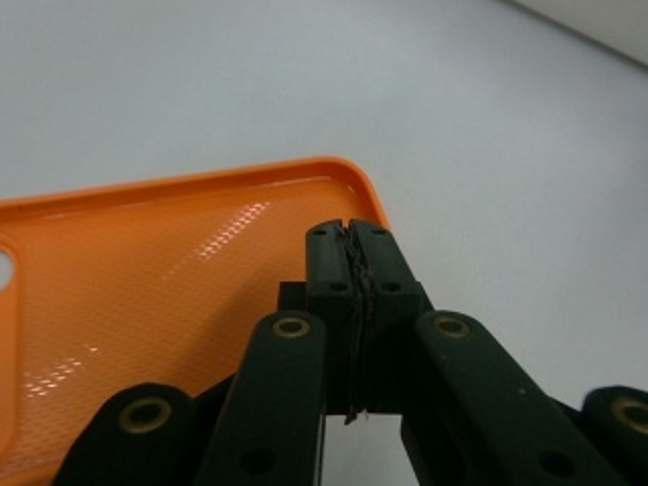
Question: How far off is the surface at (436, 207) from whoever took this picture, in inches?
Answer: 6.1 inches

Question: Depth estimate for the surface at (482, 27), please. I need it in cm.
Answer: 20.8 centimetres

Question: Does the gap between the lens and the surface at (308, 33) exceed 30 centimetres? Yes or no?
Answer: no

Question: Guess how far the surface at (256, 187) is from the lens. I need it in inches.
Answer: 5.7 inches

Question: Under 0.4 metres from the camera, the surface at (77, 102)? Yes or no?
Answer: yes

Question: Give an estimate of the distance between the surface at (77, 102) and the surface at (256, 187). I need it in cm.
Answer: 7.5 centimetres

